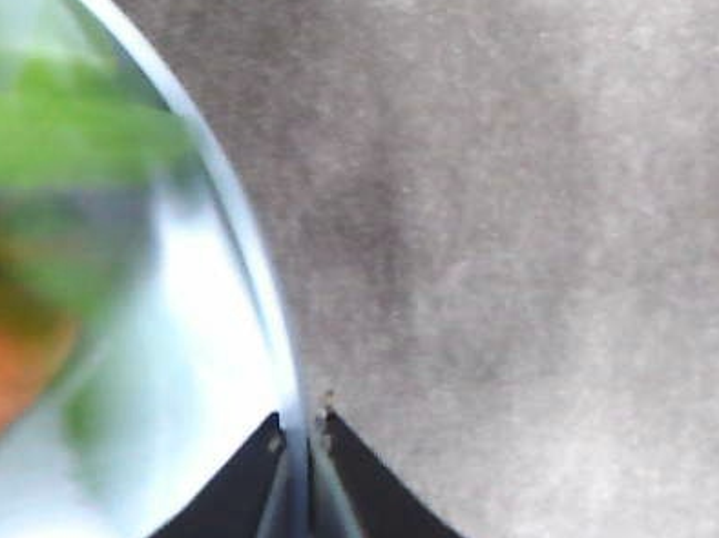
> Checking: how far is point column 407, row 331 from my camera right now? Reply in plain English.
Looks like 20.8 cm.
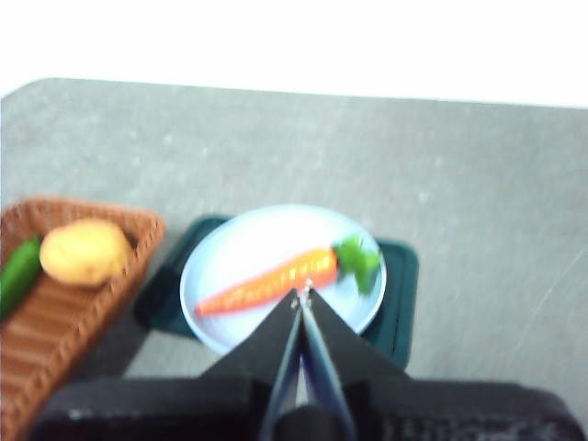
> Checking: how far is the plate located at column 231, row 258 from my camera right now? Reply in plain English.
Looks like 44.1 cm.
